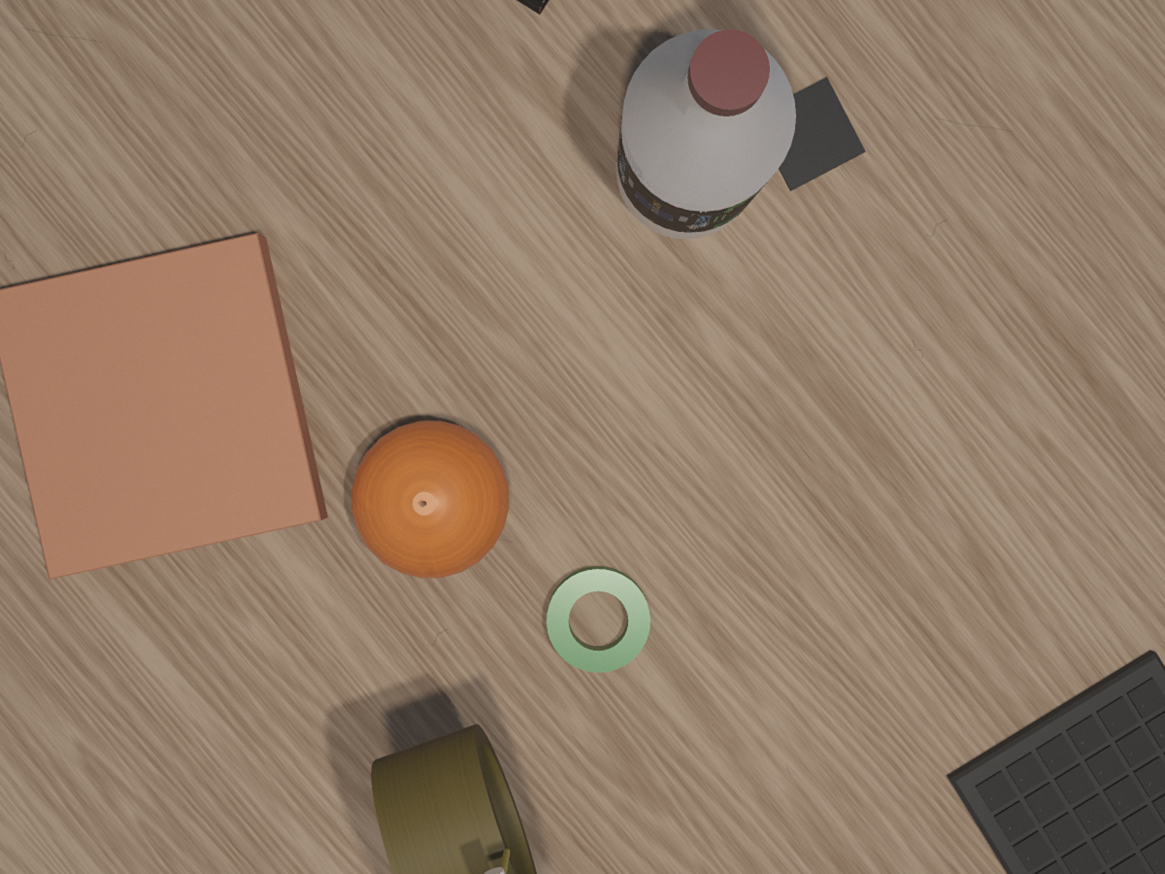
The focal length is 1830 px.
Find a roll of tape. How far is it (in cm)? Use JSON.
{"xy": [609, 652], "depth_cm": 97.4}
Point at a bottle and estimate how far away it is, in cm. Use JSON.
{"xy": [702, 131], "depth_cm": 74.7}
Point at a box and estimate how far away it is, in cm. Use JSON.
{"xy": [157, 406], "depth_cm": 96.3}
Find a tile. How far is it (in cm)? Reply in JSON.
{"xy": [818, 136], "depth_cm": 98.3}
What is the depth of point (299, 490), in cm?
96.3
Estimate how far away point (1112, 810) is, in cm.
98.0
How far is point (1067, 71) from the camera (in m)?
0.985
